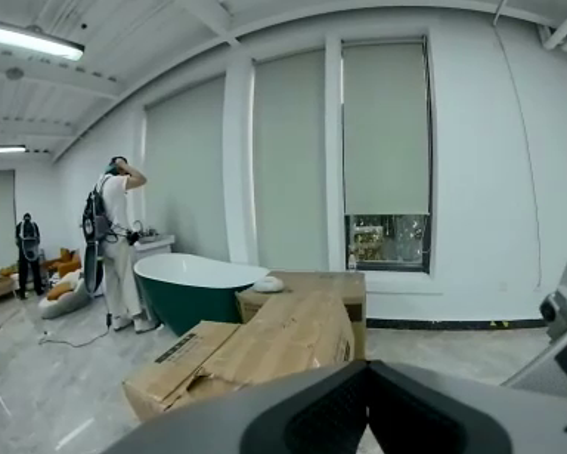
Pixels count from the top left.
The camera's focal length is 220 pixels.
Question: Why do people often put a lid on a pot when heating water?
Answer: A lid traps heat and steam, so the water boils sooner.

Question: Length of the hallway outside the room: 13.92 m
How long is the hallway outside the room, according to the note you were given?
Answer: 13.92 m

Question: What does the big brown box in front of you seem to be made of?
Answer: It seems to be made of cardboard.

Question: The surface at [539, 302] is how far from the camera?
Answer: Approximately 0.95 meters.

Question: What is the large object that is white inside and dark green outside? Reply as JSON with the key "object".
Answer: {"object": "bathtub"}

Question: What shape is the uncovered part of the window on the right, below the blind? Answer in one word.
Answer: Rectangular

